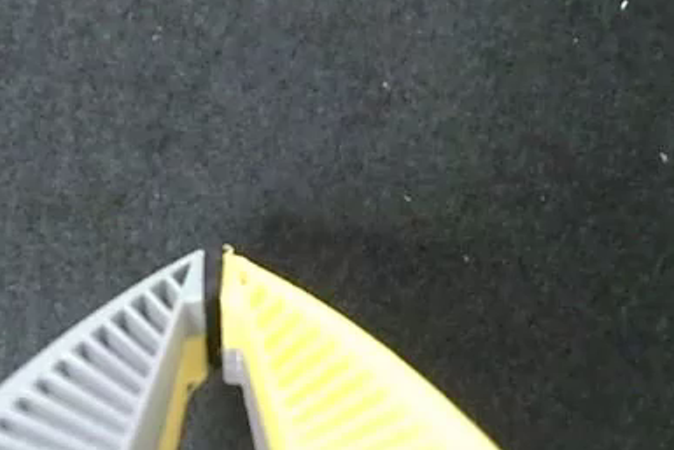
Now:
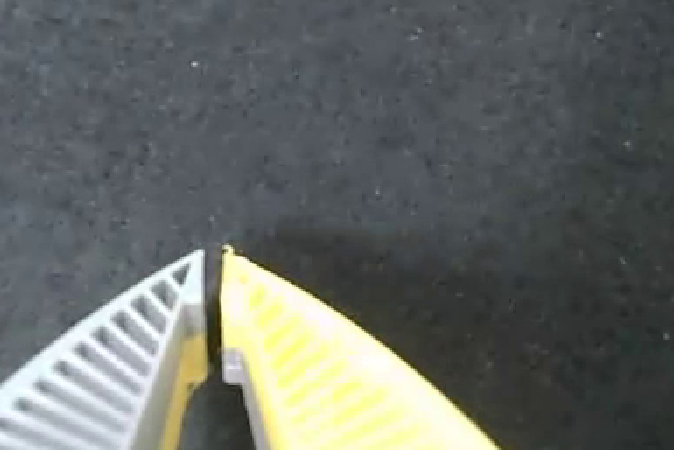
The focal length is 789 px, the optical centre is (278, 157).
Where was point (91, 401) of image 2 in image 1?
on the gripper
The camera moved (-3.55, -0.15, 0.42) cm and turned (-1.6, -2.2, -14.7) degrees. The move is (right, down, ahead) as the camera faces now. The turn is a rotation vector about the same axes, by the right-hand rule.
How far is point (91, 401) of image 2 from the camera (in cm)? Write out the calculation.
Match in image 1: it moves with the camera, so can't triangulate
Depth ≈ 9.9 cm
